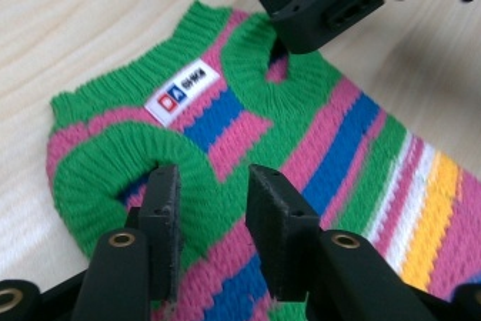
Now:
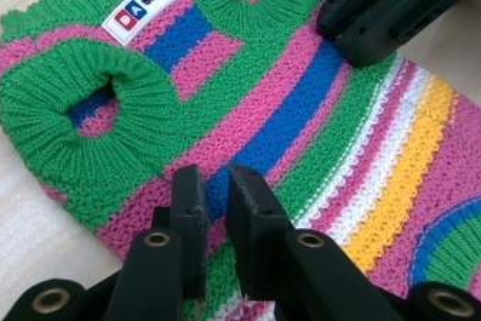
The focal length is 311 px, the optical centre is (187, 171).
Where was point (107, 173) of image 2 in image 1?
hidden
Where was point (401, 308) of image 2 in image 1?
on the gripper
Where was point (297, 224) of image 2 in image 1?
hidden
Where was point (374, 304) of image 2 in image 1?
on the gripper
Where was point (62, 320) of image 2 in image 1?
on the gripper
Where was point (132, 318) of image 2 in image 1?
on the gripper
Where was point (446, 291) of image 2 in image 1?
on the gripper
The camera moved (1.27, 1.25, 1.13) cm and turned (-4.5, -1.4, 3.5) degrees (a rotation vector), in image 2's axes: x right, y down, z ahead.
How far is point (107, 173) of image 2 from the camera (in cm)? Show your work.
Match in image 1: hidden, so can't triangulate
Depth by eye ≈ 9.7 cm
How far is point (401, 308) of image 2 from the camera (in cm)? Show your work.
Match in image 1: it moves with the camera, so can't triangulate
Depth by eye ≈ 5.8 cm
